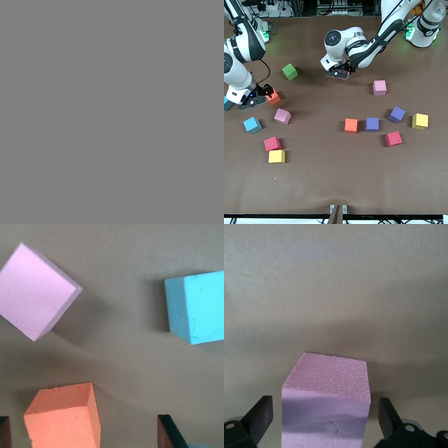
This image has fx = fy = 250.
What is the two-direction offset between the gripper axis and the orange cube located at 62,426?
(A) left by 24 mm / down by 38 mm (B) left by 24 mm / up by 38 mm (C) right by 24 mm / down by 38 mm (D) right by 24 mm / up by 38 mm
(A) left by 24 mm / down by 38 mm

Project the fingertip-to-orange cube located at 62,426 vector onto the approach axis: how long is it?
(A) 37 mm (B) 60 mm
(B) 60 mm

